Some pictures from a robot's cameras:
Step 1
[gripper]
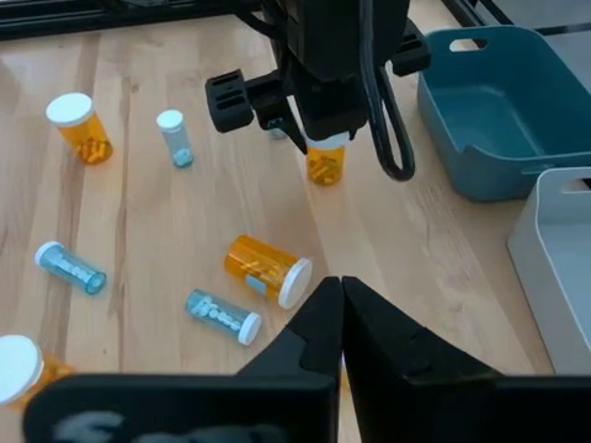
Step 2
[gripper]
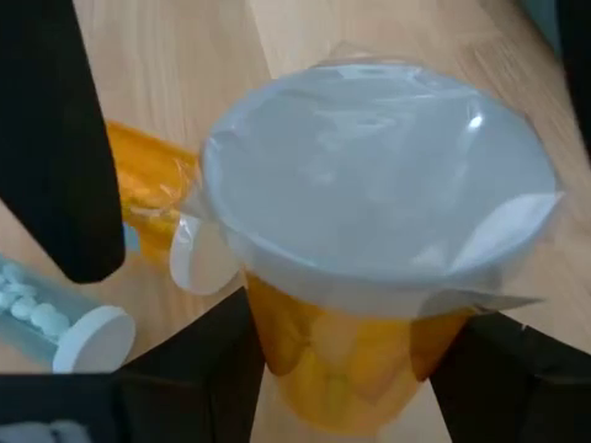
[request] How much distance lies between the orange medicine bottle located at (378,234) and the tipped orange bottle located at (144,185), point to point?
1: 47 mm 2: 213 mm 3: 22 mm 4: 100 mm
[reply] 4
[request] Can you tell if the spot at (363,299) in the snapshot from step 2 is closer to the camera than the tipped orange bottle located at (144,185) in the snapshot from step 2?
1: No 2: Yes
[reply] 2
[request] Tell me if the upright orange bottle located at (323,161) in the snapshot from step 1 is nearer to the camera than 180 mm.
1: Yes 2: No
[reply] 2
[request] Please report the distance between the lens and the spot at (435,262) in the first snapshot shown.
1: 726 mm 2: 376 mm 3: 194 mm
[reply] 2
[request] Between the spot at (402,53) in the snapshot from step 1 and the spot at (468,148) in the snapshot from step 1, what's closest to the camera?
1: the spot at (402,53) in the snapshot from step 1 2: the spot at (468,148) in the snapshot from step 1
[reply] 1
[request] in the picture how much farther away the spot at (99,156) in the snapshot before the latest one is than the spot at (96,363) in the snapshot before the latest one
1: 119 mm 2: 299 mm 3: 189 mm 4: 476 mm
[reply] 1
